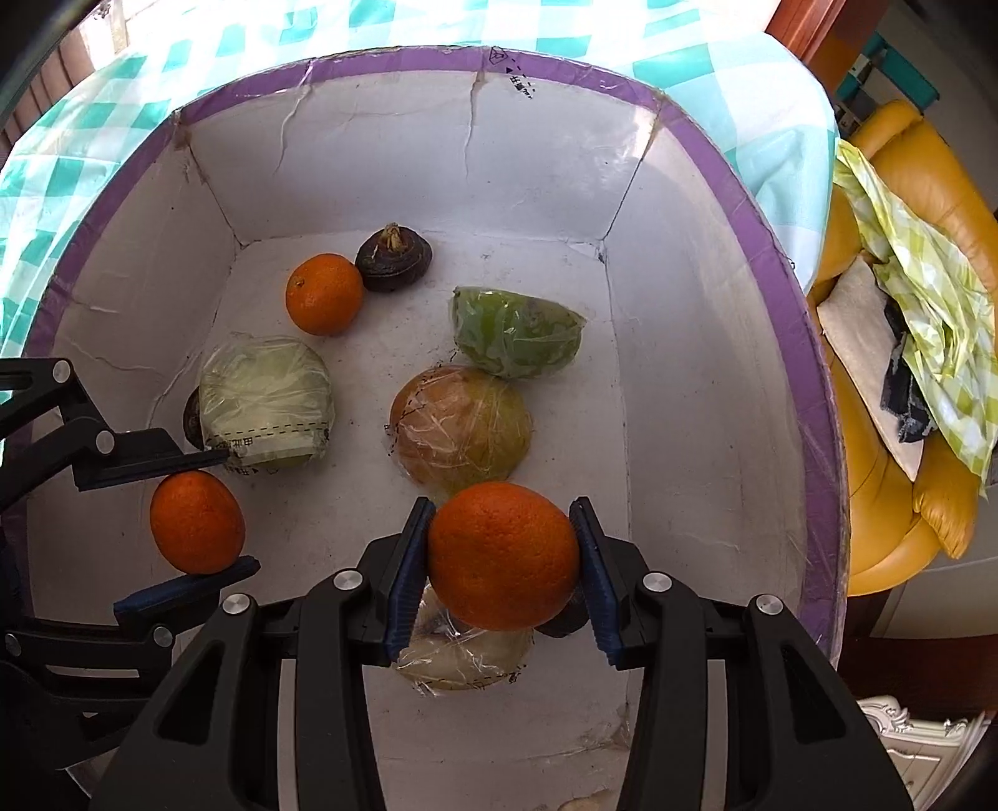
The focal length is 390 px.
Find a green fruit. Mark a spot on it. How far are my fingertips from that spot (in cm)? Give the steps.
Where the fingertips would meet: at (504, 520), depth ~ 12.9 cm
Green fruit: at (511, 333), depth ~ 14.0 cm
Ahead = object depth - fingertip depth = 14.0 - 12.9 = 1.1 cm
Right of the fingertips ~ 0.2 cm
Down from the fingertips ~ -6.6 cm
Straight-line distance = sqrt(ahead**2 + right**2 + down**2) = sqrt(1.1**2 + 0.2**2 + (-6.6)**2) = 6.7 cm
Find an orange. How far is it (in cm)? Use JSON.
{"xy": [504, 550], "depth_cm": 8.9}
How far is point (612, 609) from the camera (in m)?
0.073
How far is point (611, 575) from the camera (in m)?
0.080
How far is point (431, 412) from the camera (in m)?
0.147
